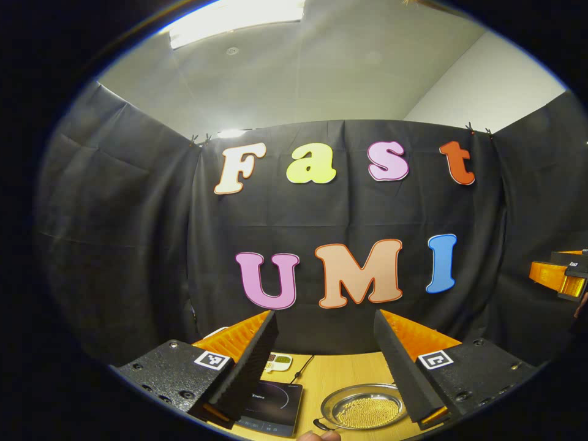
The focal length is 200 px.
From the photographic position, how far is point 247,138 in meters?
0.978

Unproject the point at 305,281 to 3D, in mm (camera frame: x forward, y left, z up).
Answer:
(758, -40, -280)

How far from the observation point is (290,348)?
0.740 metres

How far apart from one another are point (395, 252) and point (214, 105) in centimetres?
245.3

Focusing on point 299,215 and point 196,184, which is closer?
point 299,215

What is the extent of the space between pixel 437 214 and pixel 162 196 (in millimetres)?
1222

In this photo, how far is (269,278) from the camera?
804 mm

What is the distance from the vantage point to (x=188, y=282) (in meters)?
0.909

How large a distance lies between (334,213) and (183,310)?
94.6 cm

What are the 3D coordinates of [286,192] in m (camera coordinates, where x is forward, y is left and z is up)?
(0.843, 0.035, 0.137)

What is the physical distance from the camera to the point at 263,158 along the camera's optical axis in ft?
3.000

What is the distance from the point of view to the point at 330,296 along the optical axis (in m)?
0.719

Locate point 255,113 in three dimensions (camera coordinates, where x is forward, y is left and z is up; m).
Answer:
(2.011, 0.516, 1.445)

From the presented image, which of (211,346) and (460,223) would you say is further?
(460,223)

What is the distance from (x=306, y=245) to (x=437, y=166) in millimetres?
698

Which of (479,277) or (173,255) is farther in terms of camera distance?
(173,255)

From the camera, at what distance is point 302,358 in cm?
69.2

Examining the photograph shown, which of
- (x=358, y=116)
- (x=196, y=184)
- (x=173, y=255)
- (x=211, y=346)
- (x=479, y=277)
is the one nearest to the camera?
(x=211, y=346)

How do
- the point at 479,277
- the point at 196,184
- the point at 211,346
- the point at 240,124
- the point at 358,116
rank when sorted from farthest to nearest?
the point at 240,124
the point at 358,116
the point at 196,184
the point at 479,277
the point at 211,346

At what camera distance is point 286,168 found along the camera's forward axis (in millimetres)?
868

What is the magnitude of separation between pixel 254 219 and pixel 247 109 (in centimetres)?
185.1

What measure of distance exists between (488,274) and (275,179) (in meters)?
1.074

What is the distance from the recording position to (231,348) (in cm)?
8.4
